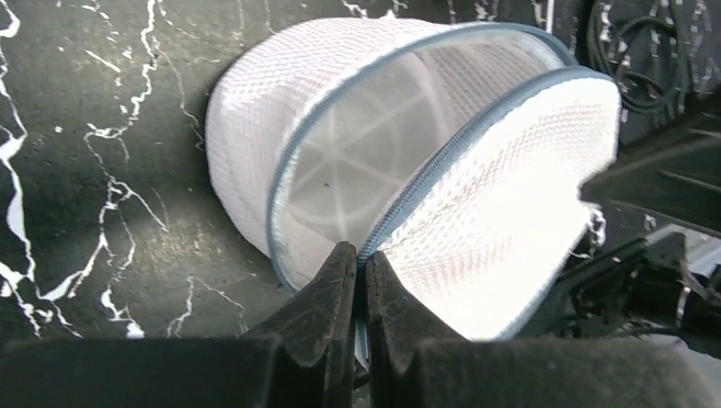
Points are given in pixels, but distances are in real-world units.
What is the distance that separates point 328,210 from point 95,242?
0.408 ft

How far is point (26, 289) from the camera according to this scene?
0.783ft

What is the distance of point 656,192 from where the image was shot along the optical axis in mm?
230

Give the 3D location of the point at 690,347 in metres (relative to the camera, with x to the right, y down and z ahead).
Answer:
(0.314, 0.136, 0.442)

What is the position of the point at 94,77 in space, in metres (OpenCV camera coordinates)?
(-0.135, -0.065, 0.241)

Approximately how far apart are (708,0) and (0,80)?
2.160 ft

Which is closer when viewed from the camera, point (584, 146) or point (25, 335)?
point (584, 146)

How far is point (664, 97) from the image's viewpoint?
0.464 m

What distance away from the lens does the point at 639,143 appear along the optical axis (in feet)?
0.756

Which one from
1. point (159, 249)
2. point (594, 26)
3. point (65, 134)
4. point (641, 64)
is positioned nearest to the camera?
point (65, 134)

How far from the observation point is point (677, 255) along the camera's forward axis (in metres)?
0.545

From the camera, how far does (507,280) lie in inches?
8.72

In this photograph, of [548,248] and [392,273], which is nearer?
[392,273]

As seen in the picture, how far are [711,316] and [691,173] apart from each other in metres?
0.267

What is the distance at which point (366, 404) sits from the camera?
0.359 m

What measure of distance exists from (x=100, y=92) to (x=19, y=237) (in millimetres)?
82

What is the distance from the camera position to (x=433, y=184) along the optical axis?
0.470ft

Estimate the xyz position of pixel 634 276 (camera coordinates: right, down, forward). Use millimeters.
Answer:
(290, 77, 492)

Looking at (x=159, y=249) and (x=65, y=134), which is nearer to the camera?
(x=65, y=134)

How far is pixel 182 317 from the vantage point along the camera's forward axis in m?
0.279

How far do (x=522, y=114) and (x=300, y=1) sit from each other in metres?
0.183

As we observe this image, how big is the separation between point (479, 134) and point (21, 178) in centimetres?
22.0

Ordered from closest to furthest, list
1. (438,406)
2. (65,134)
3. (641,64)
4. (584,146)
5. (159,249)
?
(438,406)
(584,146)
(65,134)
(159,249)
(641,64)
